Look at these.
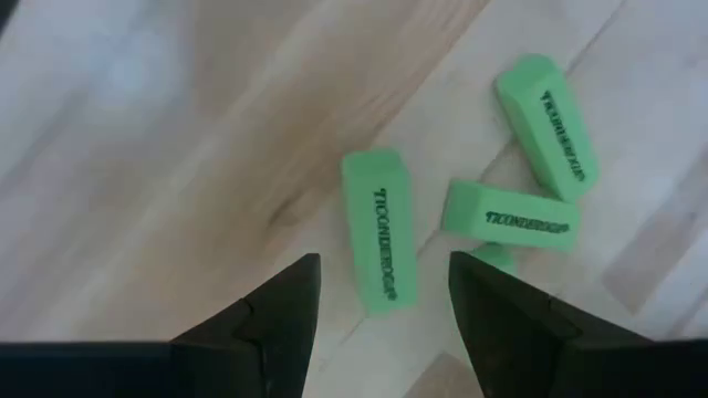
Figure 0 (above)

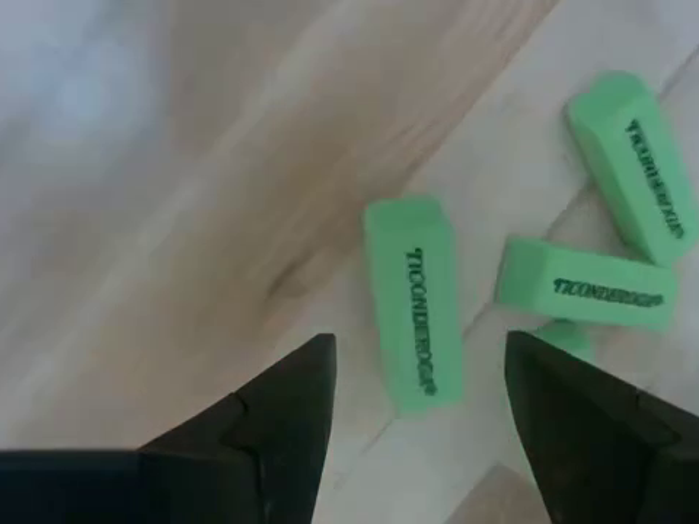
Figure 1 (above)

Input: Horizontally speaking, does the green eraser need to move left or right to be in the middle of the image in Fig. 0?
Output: Left
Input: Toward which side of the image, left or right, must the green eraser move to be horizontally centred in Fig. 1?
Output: Left
